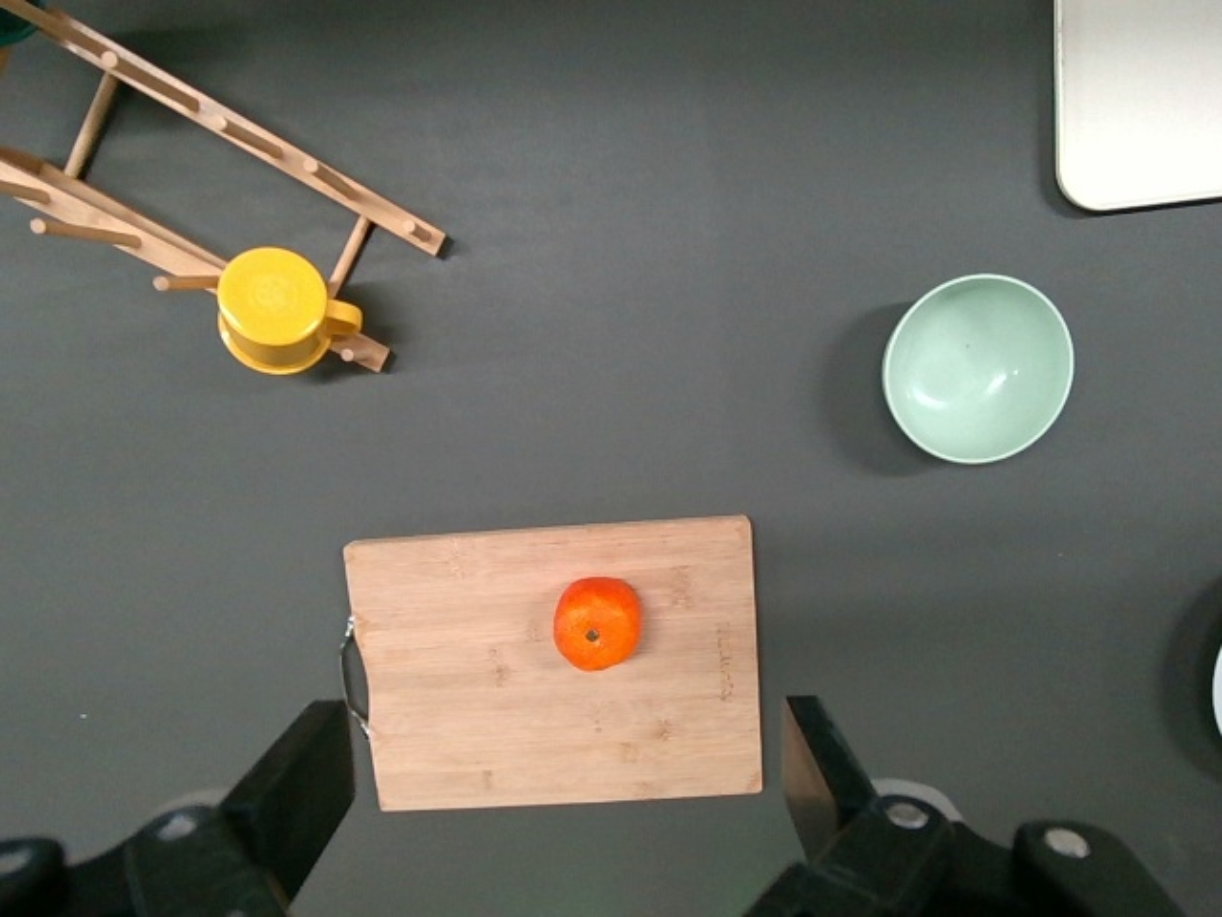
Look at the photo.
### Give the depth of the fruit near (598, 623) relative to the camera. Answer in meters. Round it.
0.54

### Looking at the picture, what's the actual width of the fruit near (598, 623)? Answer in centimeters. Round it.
7

